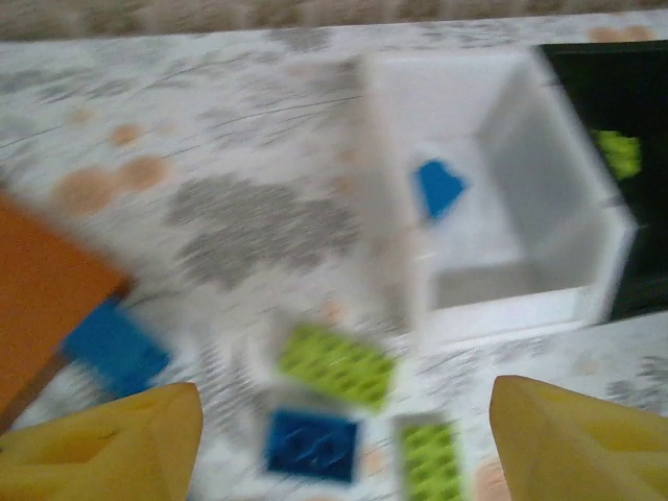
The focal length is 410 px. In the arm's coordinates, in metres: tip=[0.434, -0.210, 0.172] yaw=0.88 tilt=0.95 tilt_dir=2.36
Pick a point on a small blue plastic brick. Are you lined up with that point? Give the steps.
Small blue plastic brick: pixel (310, 444)
Where the gripper would land if it went straight down: (315, 437)
Gap right in the picture ≈ -0.002 m
Gap up in the picture ≈ -0.003 m
Picture right, in the arm's axes = (cos(yaw), sin(yaw)) = (cos(0.88), sin(0.88)) = (0.637, 0.771)
Picture up, in the arm's axes = (-sin(yaw), cos(yaw)) = (-0.771, 0.637)
Move = gap right × picture right + gap up × picture up = -0.002 × (0.637, 0.771) + (-0.003) × (-0.771, 0.637) = (0.001, -0.003) m
Goal = tip + move = (0.434, -0.210) + (0.001, -0.003) = (0.435, -0.213) m
Distance to move = √(0.001² + (-0.003)²) = 0.003 m
Lined up (within 0.02 m)? 0.003 < 0.02, so yes
